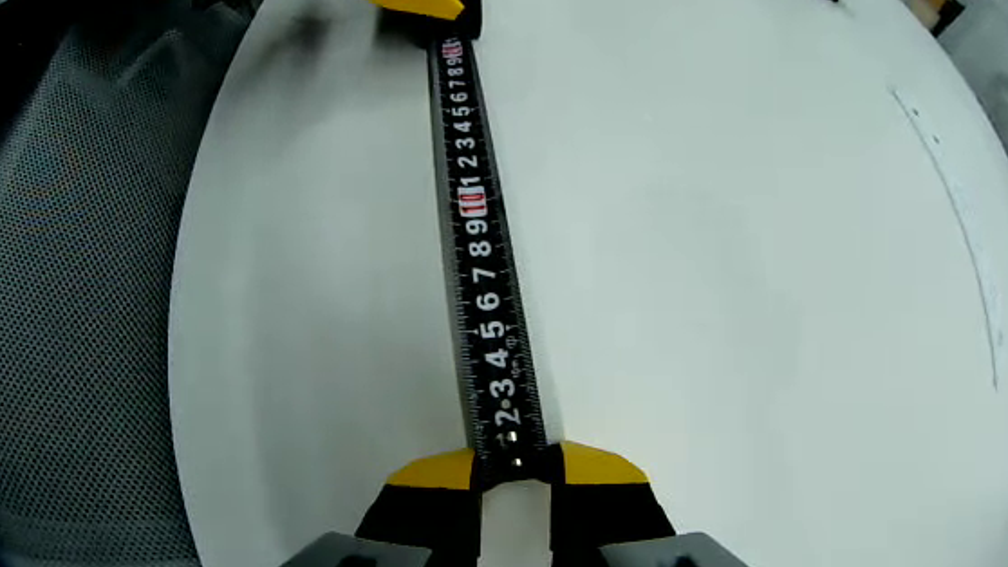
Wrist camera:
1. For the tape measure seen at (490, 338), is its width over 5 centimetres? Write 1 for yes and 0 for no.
0
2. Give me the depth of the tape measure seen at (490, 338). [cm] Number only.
11.9
